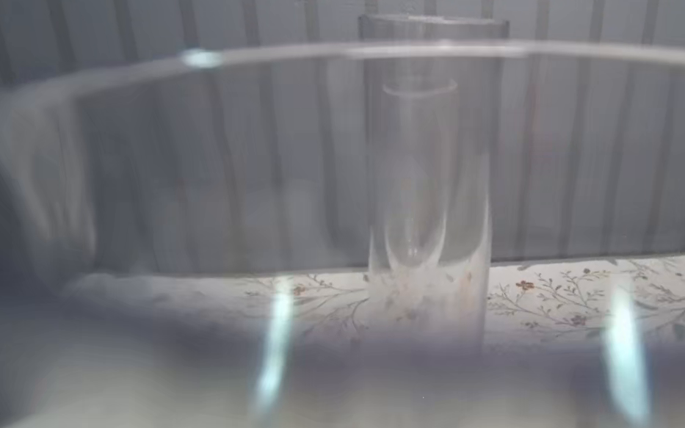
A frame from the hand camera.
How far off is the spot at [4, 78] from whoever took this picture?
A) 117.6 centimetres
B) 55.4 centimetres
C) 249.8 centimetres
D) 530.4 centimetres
B
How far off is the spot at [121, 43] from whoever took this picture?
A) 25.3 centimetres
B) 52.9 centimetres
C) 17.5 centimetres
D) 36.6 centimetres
B
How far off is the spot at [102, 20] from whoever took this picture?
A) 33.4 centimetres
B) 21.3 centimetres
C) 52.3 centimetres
C
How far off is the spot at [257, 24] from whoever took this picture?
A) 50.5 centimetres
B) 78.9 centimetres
A
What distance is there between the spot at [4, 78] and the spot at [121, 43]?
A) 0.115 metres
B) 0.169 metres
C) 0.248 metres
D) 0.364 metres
A
